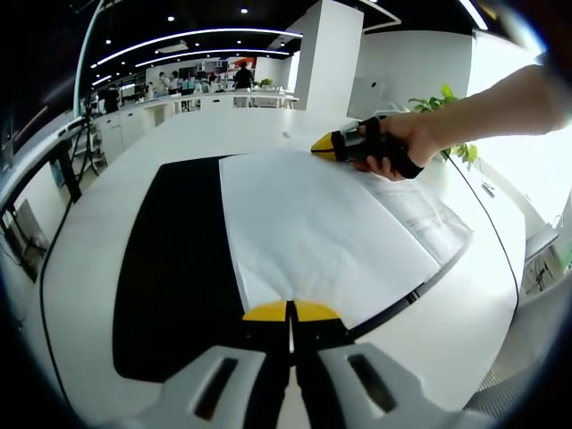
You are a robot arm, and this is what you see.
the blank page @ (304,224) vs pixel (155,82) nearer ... blank page @ (304,224)
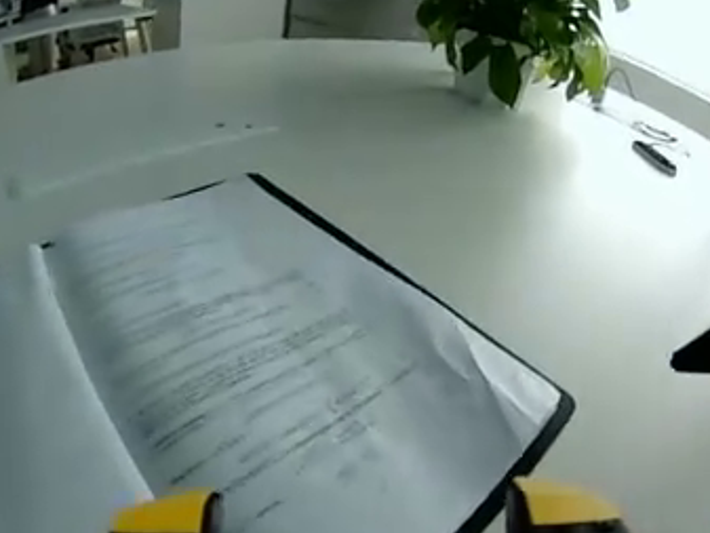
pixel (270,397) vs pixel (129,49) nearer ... pixel (270,397)
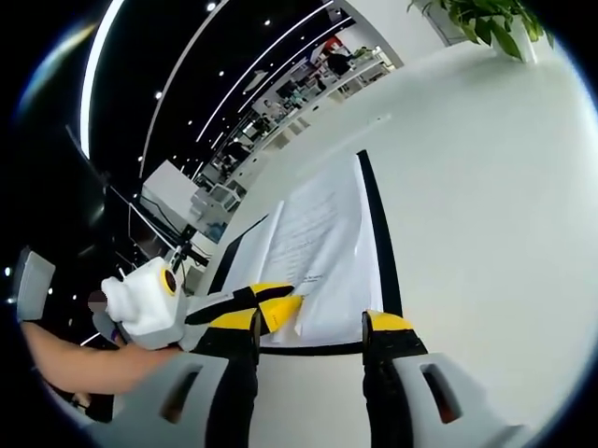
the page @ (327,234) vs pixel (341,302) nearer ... pixel (341,302)
